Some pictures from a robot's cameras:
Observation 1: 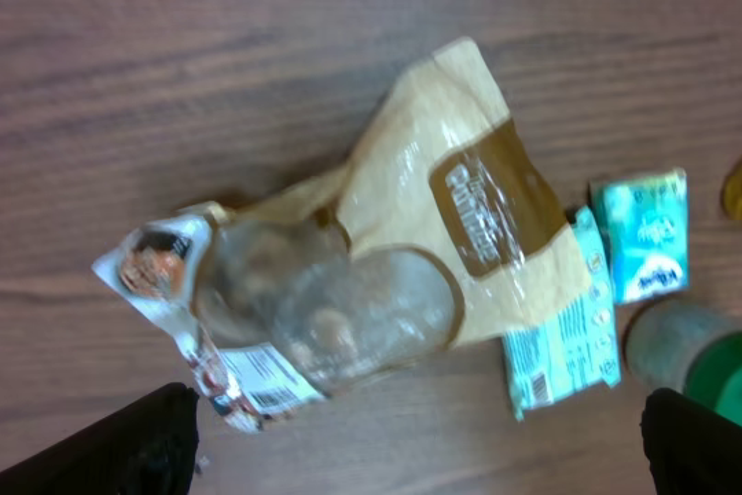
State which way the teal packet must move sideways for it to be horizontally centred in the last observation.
Left
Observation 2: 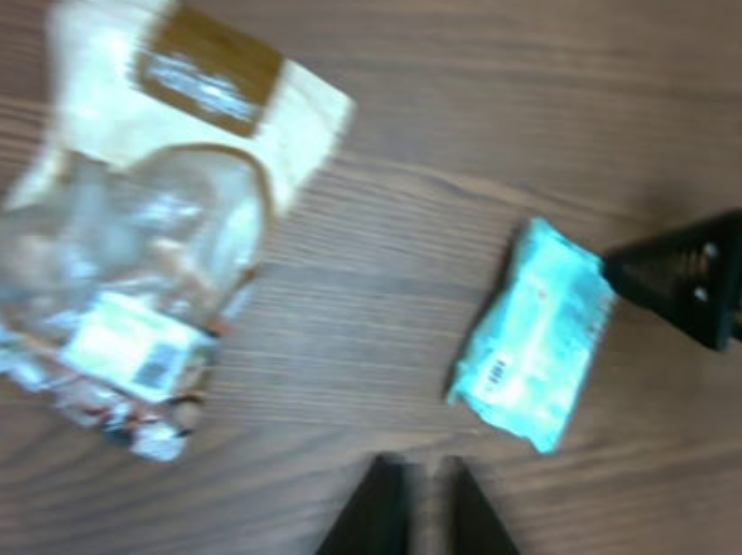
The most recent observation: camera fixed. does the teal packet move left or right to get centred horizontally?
Left
